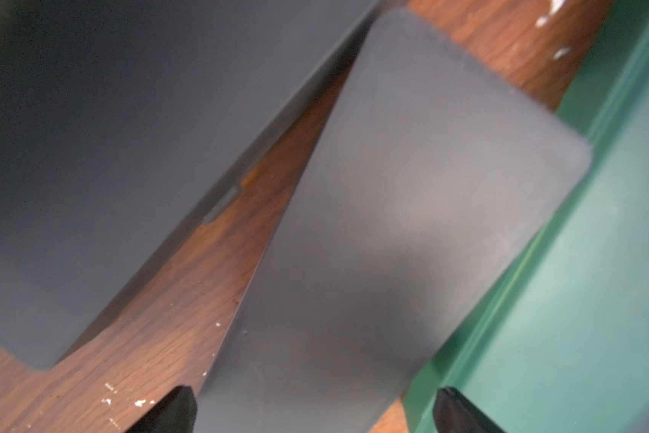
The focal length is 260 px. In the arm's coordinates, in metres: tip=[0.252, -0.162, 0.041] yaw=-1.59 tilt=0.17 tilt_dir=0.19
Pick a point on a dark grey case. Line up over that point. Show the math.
Dark grey case: at (391, 300)
Going straight down, the gripper lands at: (314, 384)
Error right in the image ≈ 0.025 m
Error up in the image ≈ 0.034 m
Image right, in the arm's axes = (cos(yaw), sin(yaw)) = (cos(-1.59), sin(-1.59)) = (-0.019, -1.000)
Image up, in the arm's axes = (-sin(yaw), cos(yaw)) = (1.000, -0.019)
Move = error right · image right + error up · image up = 0.025 · (-0.019, -1.000) + 0.034 · (1.000, -0.019) = (0.034, -0.026) m
Goal = tip + move = (0.252, -0.162) + (0.034, -0.026) = (0.286, -0.188) m
Length of the move = √(0.034² + (-0.026)²) = 0.043 m
Lined up before the move (within 0.02 m)? 0.043 ≥ 0.02, so no
